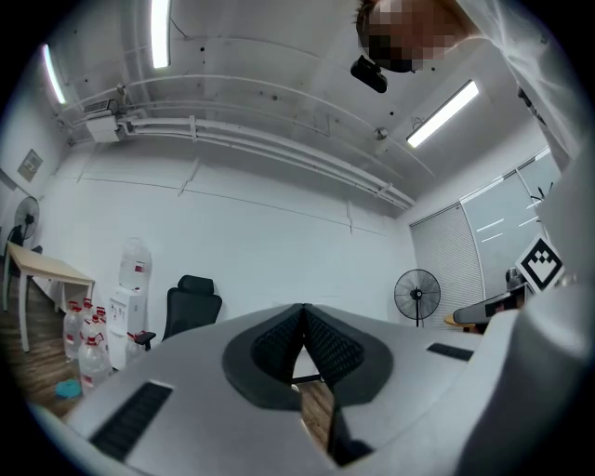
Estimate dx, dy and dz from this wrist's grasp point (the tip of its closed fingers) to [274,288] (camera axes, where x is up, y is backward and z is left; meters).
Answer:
(-0.528, -1.364, 0.286)

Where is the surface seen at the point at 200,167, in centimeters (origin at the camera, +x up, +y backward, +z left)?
(96.9, -162.7, 141.2)

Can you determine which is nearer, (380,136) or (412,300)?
(380,136)

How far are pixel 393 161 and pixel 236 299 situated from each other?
145.17 inches

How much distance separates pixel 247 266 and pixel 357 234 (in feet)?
5.582

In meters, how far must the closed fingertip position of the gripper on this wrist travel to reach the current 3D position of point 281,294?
1.507

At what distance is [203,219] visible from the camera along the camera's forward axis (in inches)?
56.25

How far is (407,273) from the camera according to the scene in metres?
1.863

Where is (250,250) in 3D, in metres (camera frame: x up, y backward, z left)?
(-0.164, -1.519, 0.556)

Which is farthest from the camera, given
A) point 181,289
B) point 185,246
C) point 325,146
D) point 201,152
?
point 325,146

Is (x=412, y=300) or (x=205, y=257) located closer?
(x=205, y=257)

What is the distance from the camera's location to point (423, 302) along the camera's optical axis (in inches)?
63.88

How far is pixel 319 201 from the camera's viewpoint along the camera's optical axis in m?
2.137

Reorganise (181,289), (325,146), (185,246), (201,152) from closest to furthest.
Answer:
(181,289), (185,246), (201,152), (325,146)

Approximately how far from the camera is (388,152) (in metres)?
2.307

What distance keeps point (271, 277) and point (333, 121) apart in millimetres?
2668

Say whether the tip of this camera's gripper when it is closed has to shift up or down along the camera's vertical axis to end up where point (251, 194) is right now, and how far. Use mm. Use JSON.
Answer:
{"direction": "up", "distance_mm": 602}

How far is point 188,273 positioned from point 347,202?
2.507 meters

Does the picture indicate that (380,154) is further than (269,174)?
Yes

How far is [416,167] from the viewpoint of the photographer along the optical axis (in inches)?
91.25

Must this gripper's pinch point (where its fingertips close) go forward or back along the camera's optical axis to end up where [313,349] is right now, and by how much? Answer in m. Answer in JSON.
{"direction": "back", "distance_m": 0.020}

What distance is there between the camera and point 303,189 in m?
2.118

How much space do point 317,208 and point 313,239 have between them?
1.663ft

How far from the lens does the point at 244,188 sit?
1.757 m

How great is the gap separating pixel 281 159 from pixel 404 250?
2.724 metres

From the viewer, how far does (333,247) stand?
6.298 feet

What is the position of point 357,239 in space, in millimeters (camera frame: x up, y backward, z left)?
(-55, -2138, -915)
